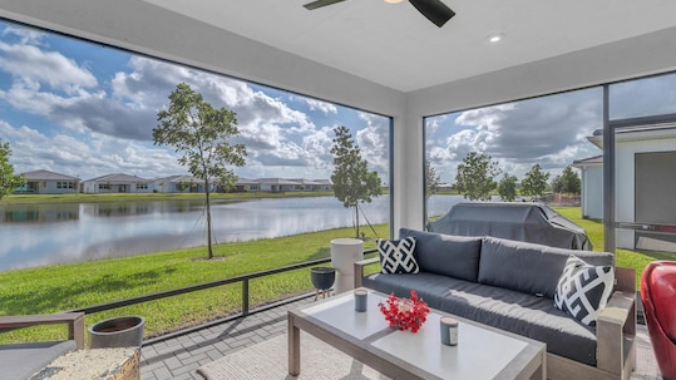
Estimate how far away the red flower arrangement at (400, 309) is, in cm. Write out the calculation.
Endpoints: (379, 310), (430, 310)
Physical span ≈ 33.8 cm
Apparent span = 430 − 379 = 51 px
Focal length ≈ 320 px
Depth = focal length × physical span ÷ apparent span = 320 × 33.8 ÷ 51 = 212.1 cm
